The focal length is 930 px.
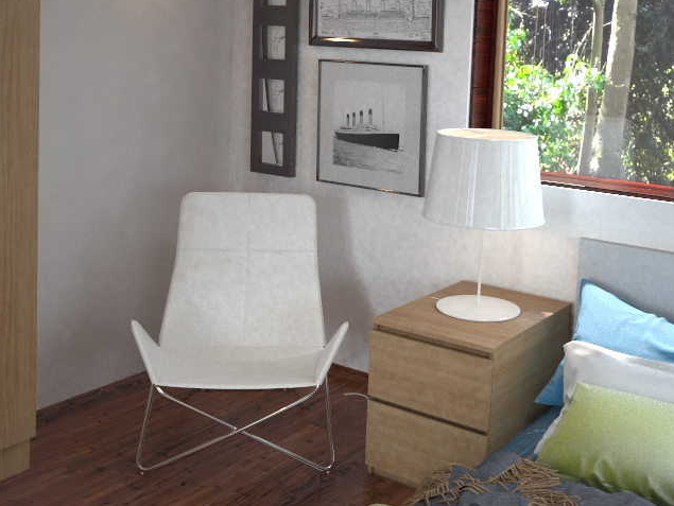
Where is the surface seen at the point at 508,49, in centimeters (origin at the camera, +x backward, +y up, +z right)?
(-338, 76, 64)

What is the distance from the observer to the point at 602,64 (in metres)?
3.18

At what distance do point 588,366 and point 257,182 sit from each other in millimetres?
1814

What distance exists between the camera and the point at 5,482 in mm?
3021

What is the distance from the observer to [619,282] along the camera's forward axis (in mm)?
3115

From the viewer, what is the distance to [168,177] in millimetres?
3839

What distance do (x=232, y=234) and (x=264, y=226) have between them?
4.8 inches

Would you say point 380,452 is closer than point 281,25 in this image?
Yes

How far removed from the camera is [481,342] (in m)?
2.82

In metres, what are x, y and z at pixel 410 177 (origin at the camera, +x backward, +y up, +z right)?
(-3.54, 0.29, 0.28)

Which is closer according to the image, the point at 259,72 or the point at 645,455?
the point at 645,455

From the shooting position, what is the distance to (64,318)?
3.55 meters

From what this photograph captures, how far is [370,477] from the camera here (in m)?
3.11

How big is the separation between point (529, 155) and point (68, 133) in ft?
5.48

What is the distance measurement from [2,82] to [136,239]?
1361 mm

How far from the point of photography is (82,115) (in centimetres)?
343

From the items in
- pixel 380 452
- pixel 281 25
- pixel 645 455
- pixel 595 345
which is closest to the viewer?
pixel 645 455

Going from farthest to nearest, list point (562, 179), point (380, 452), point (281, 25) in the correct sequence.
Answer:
point (281, 25), point (562, 179), point (380, 452)

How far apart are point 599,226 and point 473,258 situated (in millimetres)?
509

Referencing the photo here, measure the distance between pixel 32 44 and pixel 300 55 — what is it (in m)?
1.47

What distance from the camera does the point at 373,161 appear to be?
363 cm

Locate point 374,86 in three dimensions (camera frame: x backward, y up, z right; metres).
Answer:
(-3.55, 0.65, 0.14)

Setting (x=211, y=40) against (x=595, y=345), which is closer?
(x=595, y=345)
